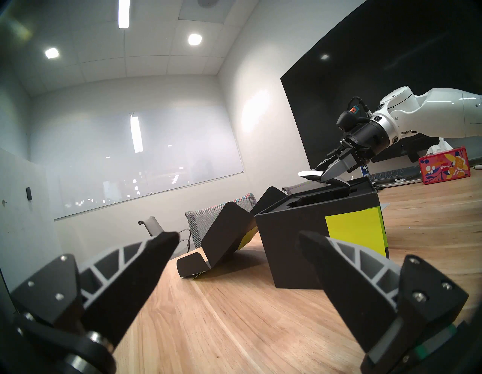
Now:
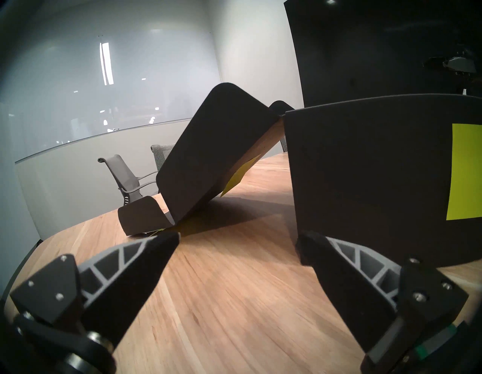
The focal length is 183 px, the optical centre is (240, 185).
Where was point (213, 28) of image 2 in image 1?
[226, 102]
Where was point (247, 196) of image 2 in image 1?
[257, 248]
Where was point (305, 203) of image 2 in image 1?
[272, 254]
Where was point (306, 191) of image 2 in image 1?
[271, 248]
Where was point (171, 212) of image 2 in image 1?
[209, 260]
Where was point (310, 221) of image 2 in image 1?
[276, 262]
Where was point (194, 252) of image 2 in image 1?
[222, 285]
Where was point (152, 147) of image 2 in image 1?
[186, 213]
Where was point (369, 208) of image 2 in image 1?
[298, 255]
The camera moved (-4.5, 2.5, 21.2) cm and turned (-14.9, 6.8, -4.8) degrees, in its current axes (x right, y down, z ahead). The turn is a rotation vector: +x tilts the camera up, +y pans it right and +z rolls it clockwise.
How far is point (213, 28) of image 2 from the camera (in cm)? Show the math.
In image 1: (226, 102)
Lens distortion: too large to triangulate
Depth ≈ 226.5 cm
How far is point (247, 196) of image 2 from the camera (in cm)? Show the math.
In image 1: (257, 248)
Lens distortion: small
With the camera's turn undone = (257, 248) rotated by (14.9, -6.8, 4.8) degrees = (232, 198)
Shift in x = 232 − 247 = -15 px
Pixels from centre = 232 − 240 = -8 px
Depth = (focal length × move right − pixels from centre × move ahead) ÷ shift = (183 × (-4.5) − (-8) × 21.2) ÷ (-15) = (-823.5 − (-169.6)) ÷ (-15) = -653.9 ÷ (-15) = 43.6 cm
